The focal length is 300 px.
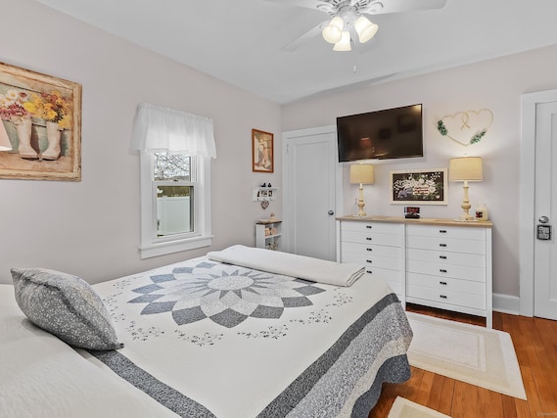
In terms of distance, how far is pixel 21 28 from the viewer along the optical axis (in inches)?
79.4

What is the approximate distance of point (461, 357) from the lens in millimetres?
2291

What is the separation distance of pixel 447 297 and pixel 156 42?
11.9 feet

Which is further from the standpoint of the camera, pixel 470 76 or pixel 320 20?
pixel 470 76

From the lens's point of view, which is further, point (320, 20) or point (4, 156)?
point (320, 20)

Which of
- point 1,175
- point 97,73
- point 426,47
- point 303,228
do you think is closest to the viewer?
point 1,175

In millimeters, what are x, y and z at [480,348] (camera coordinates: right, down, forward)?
(1596, 1110, 2417)

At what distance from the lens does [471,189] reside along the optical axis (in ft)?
10.7

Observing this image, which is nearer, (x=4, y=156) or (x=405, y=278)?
(x=4, y=156)

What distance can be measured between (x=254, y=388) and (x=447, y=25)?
9.70 ft

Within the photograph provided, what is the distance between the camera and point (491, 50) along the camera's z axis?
2.96 m

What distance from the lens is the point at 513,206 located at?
308 centimetres

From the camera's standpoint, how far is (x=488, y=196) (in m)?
3.19

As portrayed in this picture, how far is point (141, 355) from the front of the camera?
44.0 inches

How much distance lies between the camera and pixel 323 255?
4.27 meters

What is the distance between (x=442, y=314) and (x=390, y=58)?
2654 millimetres

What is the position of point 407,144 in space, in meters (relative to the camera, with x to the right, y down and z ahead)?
(1.46, -0.73, 3.45)

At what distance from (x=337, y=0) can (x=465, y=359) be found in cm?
267

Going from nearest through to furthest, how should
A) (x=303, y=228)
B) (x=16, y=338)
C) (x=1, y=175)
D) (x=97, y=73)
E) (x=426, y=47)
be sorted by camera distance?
(x=16, y=338), (x=1, y=175), (x=97, y=73), (x=426, y=47), (x=303, y=228)

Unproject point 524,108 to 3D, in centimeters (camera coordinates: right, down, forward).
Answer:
(239, -98, 298)

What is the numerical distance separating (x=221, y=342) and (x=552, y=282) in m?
3.34

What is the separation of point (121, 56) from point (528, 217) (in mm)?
4052

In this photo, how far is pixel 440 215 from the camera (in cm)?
343
